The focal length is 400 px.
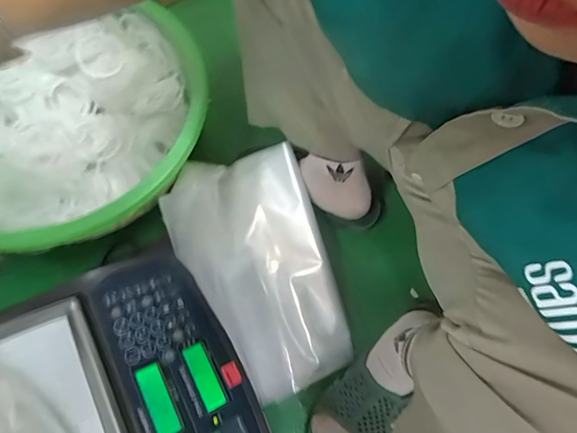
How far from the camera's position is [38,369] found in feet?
1.35

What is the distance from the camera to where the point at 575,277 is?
0.581 feet

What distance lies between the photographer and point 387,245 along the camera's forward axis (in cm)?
64.0

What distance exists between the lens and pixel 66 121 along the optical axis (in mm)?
594

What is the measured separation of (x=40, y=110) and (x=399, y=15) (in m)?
0.62

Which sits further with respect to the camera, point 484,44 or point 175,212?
point 175,212

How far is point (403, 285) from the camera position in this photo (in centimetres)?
61.9

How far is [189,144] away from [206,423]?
1.105ft

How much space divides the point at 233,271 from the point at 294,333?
12.4 centimetres

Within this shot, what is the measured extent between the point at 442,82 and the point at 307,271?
402 mm

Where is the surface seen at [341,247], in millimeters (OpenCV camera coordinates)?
(86, 51, 645)

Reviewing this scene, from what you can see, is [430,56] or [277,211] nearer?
[430,56]

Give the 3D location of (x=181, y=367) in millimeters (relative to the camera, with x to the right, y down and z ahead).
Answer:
(-126, 178, 466)

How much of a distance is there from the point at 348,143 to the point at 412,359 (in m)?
0.27

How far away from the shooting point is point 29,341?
16.68 inches

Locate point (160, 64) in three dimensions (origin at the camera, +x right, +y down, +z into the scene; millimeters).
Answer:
(-214, -255, 663)

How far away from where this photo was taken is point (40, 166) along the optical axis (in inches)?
22.29

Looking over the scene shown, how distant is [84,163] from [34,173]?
6.7cm

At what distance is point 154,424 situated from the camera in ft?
1.40

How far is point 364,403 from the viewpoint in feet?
1.62

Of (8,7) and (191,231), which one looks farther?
(191,231)

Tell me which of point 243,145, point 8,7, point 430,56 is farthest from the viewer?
point 243,145

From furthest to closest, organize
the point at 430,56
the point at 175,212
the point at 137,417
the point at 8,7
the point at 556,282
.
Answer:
the point at 175,212
the point at 137,417
the point at 8,7
the point at 430,56
the point at 556,282
